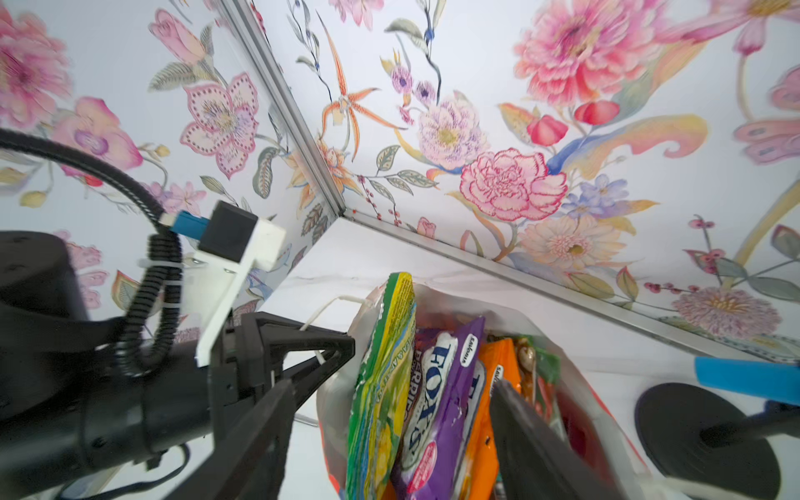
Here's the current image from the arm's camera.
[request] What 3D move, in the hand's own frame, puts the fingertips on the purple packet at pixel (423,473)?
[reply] 2.3cm to the right; 11.9cm down; 3.4cm forward.
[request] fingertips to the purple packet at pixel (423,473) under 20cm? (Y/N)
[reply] Y.
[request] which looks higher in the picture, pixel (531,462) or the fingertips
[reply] The fingertips.
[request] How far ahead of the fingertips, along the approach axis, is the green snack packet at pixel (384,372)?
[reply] About 6.3cm.
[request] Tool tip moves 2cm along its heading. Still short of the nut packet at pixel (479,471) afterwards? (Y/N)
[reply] Y.
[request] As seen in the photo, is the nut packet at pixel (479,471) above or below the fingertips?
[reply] Below.
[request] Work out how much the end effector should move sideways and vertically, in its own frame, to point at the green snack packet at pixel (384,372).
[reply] 0.1cm to the left; 6.7cm down.
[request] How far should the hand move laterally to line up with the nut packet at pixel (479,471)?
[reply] 6.1cm to the right.
